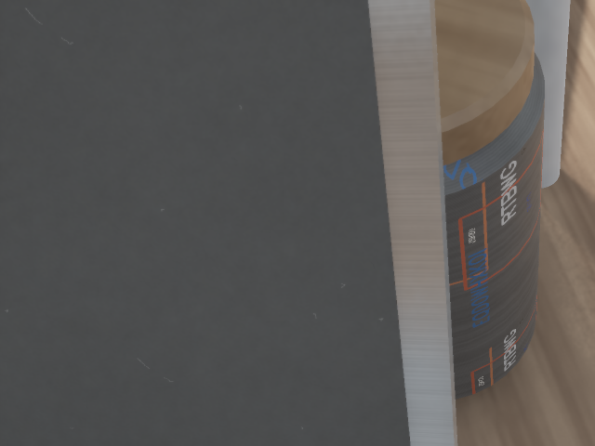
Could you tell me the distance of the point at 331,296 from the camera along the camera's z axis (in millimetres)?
175

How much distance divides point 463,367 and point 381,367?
0.101 meters

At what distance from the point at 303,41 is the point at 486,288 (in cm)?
12.2

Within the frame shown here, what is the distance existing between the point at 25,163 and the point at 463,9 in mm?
105

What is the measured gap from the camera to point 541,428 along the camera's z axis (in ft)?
0.949

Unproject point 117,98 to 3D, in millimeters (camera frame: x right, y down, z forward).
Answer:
(-30, -21, 157)

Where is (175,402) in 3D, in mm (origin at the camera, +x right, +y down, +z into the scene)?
(-26, 38, 201)

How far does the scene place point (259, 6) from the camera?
0.142 m

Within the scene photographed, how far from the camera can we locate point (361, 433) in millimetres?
196

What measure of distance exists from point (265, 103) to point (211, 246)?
0.033 metres

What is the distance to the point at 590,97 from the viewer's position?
36.1cm

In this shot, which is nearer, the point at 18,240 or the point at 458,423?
the point at 18,240

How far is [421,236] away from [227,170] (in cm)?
3.5

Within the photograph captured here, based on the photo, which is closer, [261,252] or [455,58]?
[261,252]

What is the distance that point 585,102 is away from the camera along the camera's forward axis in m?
0.360

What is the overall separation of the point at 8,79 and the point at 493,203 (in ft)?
0.374

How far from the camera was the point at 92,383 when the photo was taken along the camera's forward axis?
0.202m

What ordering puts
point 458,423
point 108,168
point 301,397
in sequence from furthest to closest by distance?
point 458,423 > point 301,397 > point 108,168

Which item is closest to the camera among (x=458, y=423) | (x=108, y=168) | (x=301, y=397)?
(x=108, y=168)

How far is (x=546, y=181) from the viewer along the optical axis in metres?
0.338

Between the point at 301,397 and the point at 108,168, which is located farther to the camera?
the point at 301,397

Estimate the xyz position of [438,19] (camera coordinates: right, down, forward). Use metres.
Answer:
(0.032, -0.046, 0.214)

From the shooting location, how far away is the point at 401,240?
0.164m
